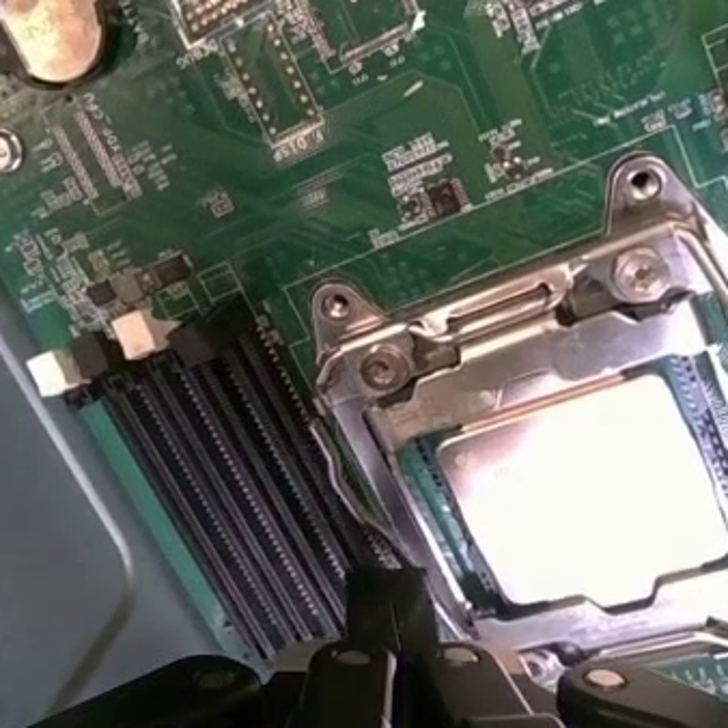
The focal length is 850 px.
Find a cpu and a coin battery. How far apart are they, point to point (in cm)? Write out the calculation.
Cpu: at (617, 487), depth ~ 14.7 cm
Coin battery: at (46, 24), depth ~ 14.5 cm
Gap across the image ~ 12.7 cm
Depth gap = 14.7 - 14.5 = 0.2 cm
Total distance = sqrt(gap across the image**2 + depth gap**2) = sqrt(12.7**2 + 0.2**2) = 12.7 cm
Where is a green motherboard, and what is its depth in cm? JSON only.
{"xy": [347, 132], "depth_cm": 14.4}
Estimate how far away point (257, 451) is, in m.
0.168
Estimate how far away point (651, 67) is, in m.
0.129
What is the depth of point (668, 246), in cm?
13.3
